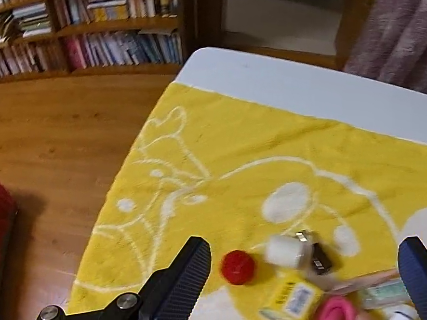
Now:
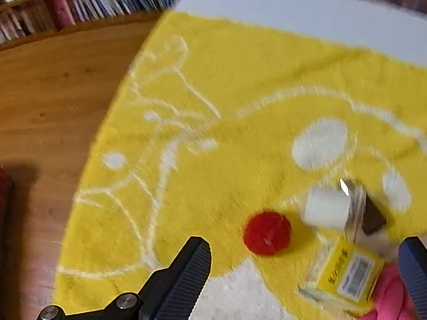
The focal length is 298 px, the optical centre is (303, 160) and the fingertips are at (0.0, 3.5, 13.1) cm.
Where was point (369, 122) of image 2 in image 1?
[328, 185]
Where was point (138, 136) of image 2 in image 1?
[145, 188]
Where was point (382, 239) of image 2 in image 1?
[330, 278]
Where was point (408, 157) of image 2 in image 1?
[360, 214]
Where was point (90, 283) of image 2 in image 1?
[101, 295]
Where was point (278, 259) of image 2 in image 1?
[246, 288]
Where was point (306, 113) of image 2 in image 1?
[276, 177]
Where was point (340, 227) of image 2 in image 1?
[294, 267]
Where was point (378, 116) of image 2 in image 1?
[337, 180]
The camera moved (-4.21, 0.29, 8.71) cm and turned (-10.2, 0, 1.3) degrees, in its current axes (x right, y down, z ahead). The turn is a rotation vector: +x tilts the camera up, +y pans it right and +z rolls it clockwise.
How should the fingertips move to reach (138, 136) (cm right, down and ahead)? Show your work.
Same point in image 1: (145, 188)
Lens distortion: too large to triangulate
Depth by eye: about 28.4 cm
Right of the camera: about -17.8 cm
Down from the camera: about -2.7 cm
From the fingertips = (right, down, depth) - fingertips = (-17.8, -2.7, 28.4) - (0.0, 3.5, 13.1) = (-17.8, -6.2, 15.3) cm
Is that point where the fingertips would close? no
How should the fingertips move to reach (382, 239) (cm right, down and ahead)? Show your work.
Same point in image 1: (330, 278)
Lens distortion: small
Corrected for the turn = (330, 278) rotated by (10.2, 0, -1.3) degrees = (331, 220)
Disparity in x = 331 - 382 = -51 px
Pixels from centre = 331 - 303 = 28 px
Depth = (focal length * move right - pixels from centre * move ahead) / disparity = (298 * (-4.21) - 28 * 8.71) / (-51) = (-1254.58 - 243.88) / (-51) = -1498.46 / (-51) = 29.4 cm
Right of the camera: about 8.2 cm
Down from the camera: about 8.2 cm
From the fingertips = (right, down, depth) - fingertips = (8.2, 8.2, 29.4) - (0.0, 3.5, 13.1) = (8.2, 4.7, 16.3) cm
Is that point where the fingertips would close? no
